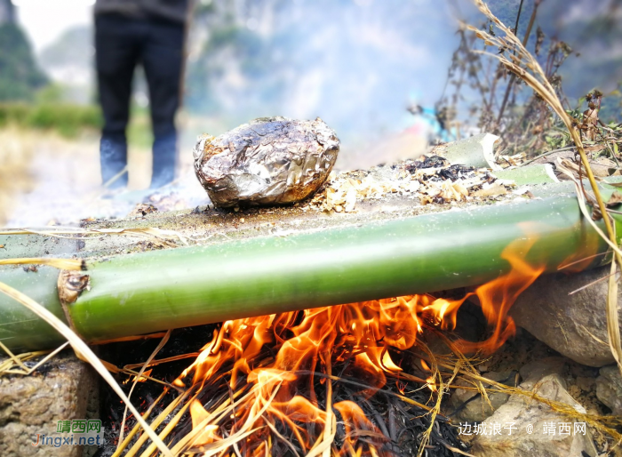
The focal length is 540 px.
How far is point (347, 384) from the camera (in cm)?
137.2
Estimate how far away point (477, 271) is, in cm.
125.2
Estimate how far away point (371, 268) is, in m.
1.24
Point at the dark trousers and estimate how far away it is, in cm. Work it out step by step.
Pixel: (116, 89)
Edge pixels: (136, 18), (152, 187)
Apparent size = √((152 − 136)² + (187 − 18)²) = 170 px
True size ≈ 85.0 cm
Depth = focal length × true size ÷ apparent size = 540 × 85.0 ÷ 170 = 270.0 cm
